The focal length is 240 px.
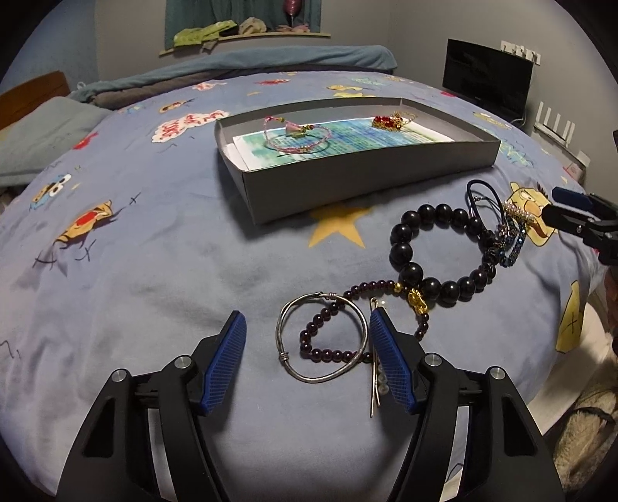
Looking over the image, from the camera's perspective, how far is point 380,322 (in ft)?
0.329

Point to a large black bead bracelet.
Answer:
(437, 254)

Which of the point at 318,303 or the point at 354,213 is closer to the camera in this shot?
the point at 318,303

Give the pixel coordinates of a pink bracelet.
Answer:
(297, 135)

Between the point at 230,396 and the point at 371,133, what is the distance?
11.74 inches

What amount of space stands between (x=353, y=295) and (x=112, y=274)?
0.152 metres

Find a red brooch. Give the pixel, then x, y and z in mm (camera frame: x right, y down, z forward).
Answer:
[390,121], at (114, -187, 282)

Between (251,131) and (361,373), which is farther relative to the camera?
(251,131)

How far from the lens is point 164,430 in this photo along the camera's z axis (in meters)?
0.040

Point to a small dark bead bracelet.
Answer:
(328, 331)

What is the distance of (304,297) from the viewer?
0.406 feet

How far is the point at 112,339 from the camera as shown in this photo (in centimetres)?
9.1

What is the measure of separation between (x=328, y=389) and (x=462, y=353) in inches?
3.10

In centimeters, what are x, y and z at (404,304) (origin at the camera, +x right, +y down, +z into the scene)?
(5.6, 2.9, 12.9)

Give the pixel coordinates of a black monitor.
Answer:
(486, 73)

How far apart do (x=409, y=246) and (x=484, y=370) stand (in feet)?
0.298

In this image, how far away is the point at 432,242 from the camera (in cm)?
15.1

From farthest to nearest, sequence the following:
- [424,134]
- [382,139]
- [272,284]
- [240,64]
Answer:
1. [240,64]
2. [424,134]
3. [382,139]
4. [272,284]

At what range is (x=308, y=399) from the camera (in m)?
0.095

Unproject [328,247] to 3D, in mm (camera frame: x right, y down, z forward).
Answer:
(11, -5, 143)

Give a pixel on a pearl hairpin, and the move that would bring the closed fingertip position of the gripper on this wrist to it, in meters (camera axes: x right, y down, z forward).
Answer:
(377, 380), offset (0.033, 0.026, -0.029)

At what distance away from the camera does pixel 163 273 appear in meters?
0.121

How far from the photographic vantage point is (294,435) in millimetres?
82
